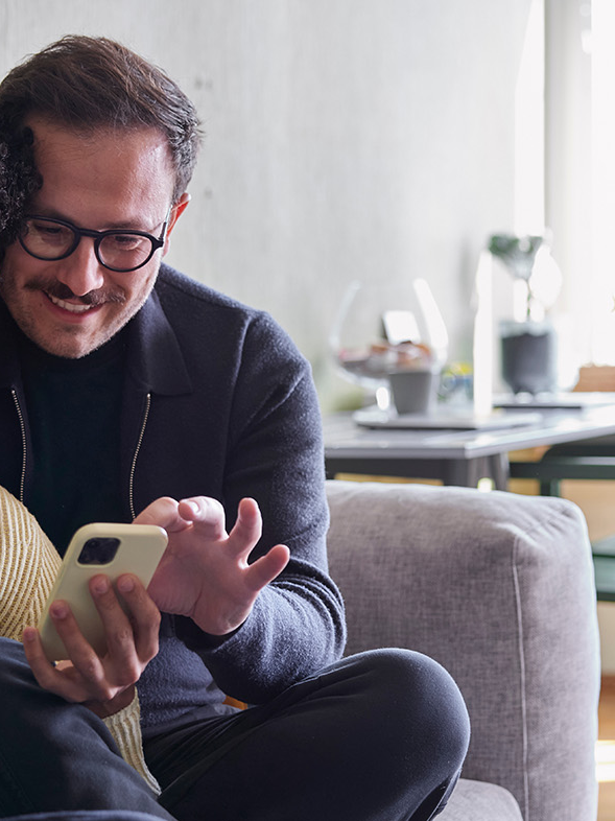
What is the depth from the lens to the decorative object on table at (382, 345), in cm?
273.8
